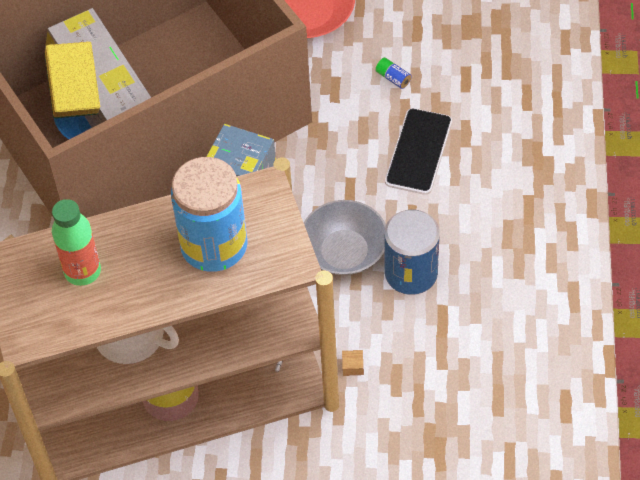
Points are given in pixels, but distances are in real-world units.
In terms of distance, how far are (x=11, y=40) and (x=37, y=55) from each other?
65mm

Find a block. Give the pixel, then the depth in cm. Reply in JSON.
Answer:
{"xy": [352, 362], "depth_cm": 230.8}

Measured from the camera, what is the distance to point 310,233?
2.420 meters

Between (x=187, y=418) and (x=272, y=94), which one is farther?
(x=272, y=94)

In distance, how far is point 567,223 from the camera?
2.440 meters

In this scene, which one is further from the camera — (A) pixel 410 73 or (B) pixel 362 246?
(A) pixel 410 73

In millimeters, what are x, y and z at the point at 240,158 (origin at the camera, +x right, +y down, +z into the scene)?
(-105, -108, 2276)

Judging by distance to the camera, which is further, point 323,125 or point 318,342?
point 323,125

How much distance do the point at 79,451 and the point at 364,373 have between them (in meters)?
0.392

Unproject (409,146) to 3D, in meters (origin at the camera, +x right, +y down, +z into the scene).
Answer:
(0.130, -0.136, 2.512)

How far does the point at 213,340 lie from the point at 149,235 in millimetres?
180

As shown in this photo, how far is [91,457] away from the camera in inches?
88.84

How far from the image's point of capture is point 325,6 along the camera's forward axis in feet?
8.748

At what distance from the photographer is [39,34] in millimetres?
2520

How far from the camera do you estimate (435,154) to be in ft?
8.210

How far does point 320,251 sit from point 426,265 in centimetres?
17.4

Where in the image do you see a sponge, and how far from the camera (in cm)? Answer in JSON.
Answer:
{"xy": [72, 79], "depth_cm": 240.3}

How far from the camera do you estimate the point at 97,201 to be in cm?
239.2

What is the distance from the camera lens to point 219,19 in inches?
104.75
